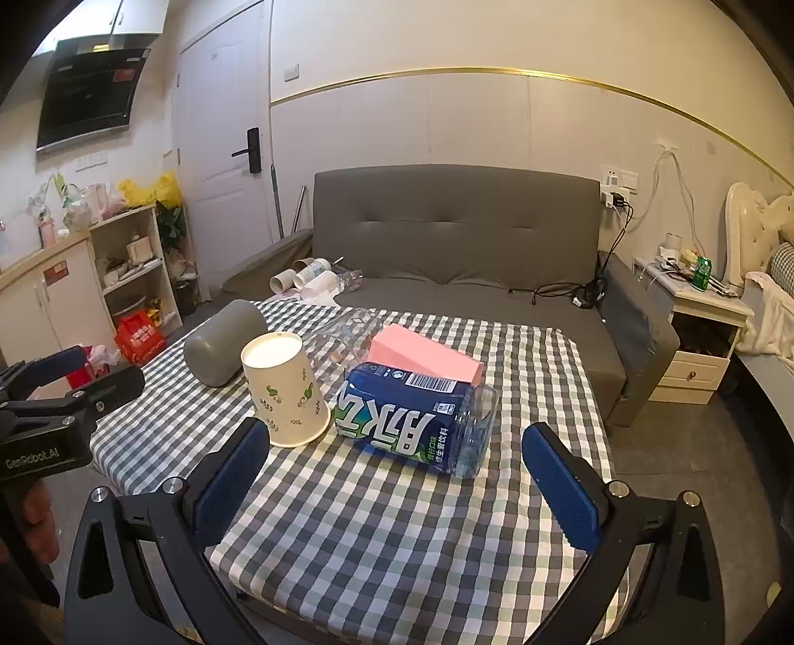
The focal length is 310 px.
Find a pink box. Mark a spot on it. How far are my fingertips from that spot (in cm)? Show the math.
Where the fingertips would meet: at (399, 418), depth ~ 12.9 cm
Pink box: at (425, 355), depth ~ 26.6 cm
Ahead = object depth - fingertip depth = 26.6 - 12.9 = 13.7 cm
Right of the fingertips ~ 2.3 cm
Down from the fingertips ~ -1.8 cm
Straight-line distance = sqrt(ahead**2 + right**2 + down**2) = sqrt(13.7**2 + 2.3**2 + (-1.8)**2) = 14.0 cm
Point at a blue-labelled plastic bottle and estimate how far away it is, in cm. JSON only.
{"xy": [414, 417], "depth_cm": 19.4}
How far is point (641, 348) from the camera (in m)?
0.581
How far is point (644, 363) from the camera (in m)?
0.561
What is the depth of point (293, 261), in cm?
120.4
